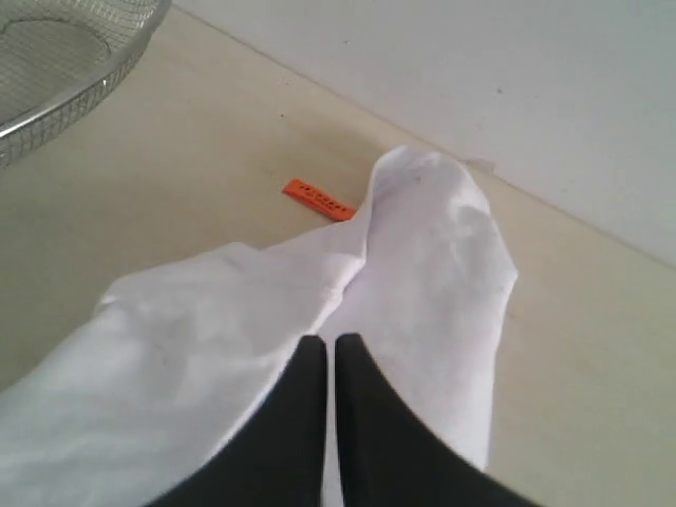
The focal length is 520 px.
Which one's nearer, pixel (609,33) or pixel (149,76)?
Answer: pixel (609,33)
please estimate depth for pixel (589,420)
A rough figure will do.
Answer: 278 mm
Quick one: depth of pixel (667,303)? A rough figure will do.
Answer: 338 mm
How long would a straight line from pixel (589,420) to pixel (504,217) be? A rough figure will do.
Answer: 142 mm
